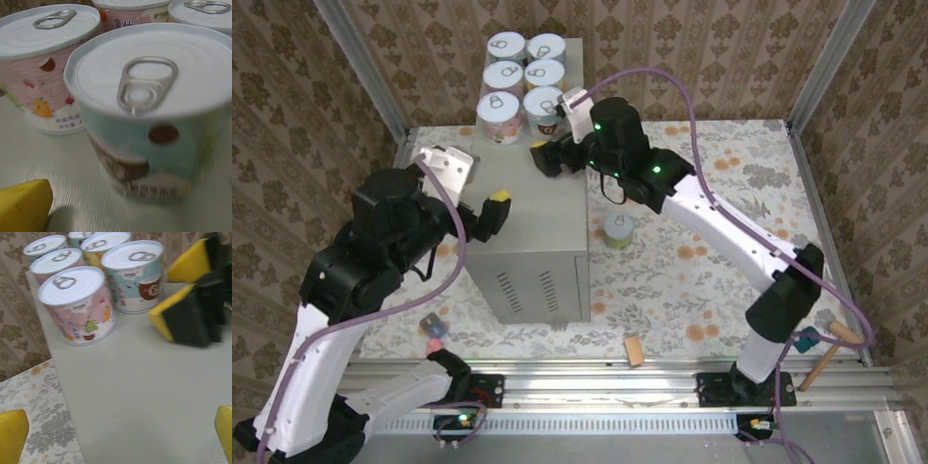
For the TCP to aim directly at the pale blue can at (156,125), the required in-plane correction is 0.00 m right and 0.04 m up.
